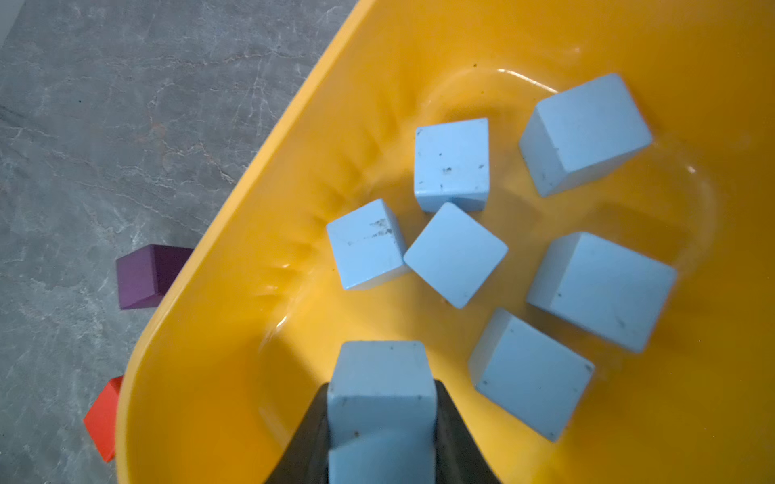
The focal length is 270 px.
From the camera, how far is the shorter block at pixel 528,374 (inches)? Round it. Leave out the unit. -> 4
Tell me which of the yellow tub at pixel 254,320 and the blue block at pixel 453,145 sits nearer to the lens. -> blue block
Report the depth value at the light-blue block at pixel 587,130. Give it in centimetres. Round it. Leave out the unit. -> 10
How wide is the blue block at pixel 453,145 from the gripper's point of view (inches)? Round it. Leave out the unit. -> 1
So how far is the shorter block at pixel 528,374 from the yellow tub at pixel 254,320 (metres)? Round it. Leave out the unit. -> 0.13
